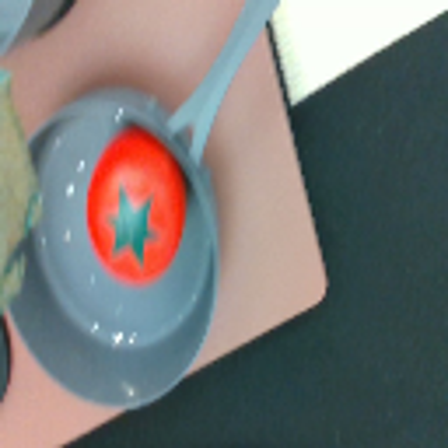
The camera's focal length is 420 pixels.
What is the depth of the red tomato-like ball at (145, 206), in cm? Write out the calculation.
Physical size ~ 5.7 cm
Edges: (89, 206), (183, 206)
Size in pixels = 183 - 89 = 94 px
Depth = focal length * physical size / size in pixels = 420 * 5.7 / 94 = 25.5 cm
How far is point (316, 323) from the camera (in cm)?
30.2
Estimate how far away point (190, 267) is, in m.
0.28
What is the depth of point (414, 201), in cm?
28.0
